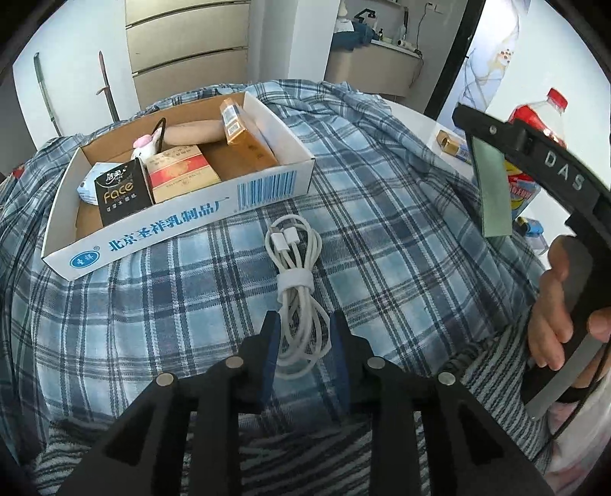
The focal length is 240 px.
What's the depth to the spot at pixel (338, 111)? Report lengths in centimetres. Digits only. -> 29.0
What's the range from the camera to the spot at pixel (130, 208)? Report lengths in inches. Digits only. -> 5.6
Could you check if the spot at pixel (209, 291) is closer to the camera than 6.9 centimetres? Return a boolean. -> false
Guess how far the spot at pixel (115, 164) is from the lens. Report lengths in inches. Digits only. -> 6.6
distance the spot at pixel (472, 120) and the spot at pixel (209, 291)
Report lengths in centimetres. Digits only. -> 20.7
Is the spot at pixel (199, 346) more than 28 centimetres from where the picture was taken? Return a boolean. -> false
